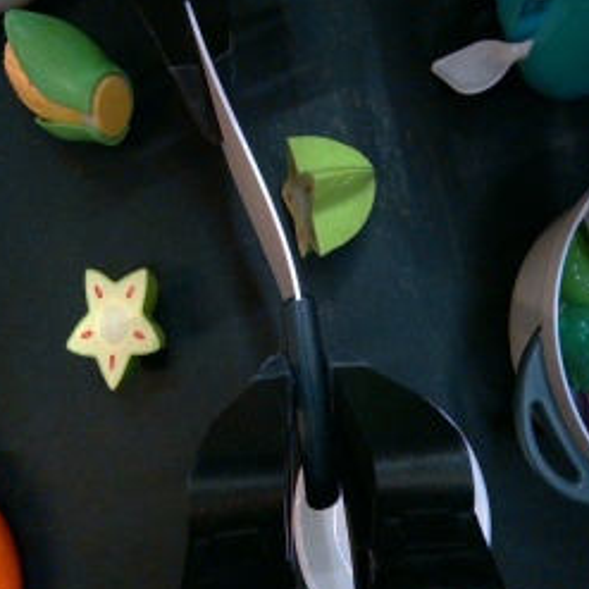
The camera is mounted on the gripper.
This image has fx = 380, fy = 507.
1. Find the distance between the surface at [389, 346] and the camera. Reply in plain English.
The depth of the surface at [389, 346] is 0.196 meters.
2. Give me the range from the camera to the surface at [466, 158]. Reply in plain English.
The range from the camera to the surface at [466, 158] is 0.205 meters.
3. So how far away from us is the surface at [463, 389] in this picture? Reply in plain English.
The camera sees the surface at [463, 389] at a depth of 0.193 meters.
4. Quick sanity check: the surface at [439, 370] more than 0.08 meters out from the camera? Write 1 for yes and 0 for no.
1
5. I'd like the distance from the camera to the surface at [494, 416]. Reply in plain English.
Relative to the camera, the surface at [494, 416] sits at a depth of 0.190 meters.
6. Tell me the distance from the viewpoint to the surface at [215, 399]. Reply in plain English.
The surface at [215, 399] lies at roughly 0.196 meters from the camera.
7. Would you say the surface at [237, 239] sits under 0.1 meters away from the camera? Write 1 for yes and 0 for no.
0
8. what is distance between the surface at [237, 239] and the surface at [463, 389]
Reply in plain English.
The 3D distance between the surface at [237, 239] and the surface at [463, 389] comes to 0.134 meters.
